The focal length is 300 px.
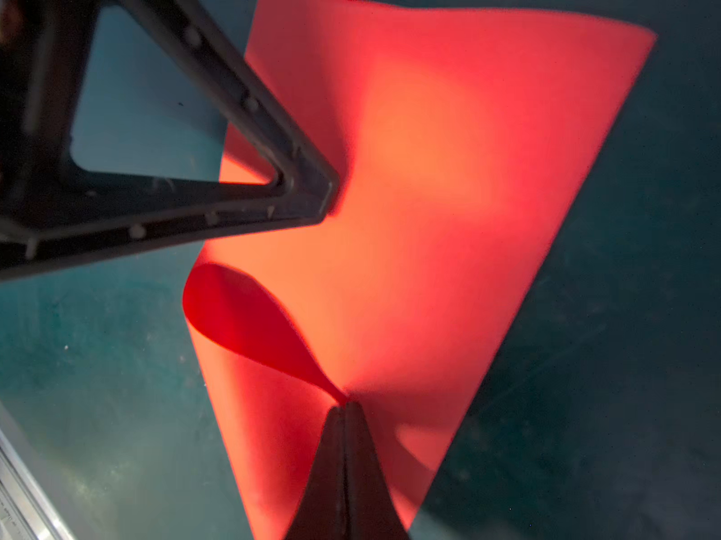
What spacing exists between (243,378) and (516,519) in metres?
0.084

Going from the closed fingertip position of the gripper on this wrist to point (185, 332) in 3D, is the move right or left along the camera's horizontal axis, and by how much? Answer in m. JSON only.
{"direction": "left", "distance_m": 0.065}

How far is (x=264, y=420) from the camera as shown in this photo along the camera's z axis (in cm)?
9.8

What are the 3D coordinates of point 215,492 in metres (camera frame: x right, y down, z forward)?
(-0.062, 0.088, 0.130)

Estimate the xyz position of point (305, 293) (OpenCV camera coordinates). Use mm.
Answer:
(-18, 7, 98)

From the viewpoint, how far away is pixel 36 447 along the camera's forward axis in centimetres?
19.0

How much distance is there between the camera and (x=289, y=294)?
0.100 metres

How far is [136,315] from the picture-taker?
132 millimetres

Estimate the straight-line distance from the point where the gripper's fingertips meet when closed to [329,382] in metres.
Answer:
0.011

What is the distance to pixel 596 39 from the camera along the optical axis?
0.063 metres

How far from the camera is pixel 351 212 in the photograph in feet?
0.287

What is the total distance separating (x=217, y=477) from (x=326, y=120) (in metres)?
0.140

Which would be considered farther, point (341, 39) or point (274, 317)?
point (274, 317)

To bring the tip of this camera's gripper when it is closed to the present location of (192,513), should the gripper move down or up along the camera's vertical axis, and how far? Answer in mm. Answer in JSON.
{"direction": "down", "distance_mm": 59}

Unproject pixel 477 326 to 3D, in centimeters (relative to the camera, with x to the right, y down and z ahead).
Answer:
(3.0, 1.3, 8.1)

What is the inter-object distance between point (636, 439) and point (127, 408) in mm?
193

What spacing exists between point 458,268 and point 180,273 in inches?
4.15

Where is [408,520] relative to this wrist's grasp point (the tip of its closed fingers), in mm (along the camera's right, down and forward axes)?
(22, 27, 2)

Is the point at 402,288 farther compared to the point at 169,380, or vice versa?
the point at 169,380

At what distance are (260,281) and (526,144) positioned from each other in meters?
0.085

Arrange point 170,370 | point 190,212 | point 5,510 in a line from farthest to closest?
point 5,510, point 170,370, point 190,212

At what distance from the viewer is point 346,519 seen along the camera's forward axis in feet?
0.219

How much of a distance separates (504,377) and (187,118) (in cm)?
13.0

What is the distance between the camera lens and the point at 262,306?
103 millimetres

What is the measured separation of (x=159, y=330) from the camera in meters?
0.128

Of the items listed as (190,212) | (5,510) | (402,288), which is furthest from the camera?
(5,510)

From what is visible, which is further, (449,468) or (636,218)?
(449,468)
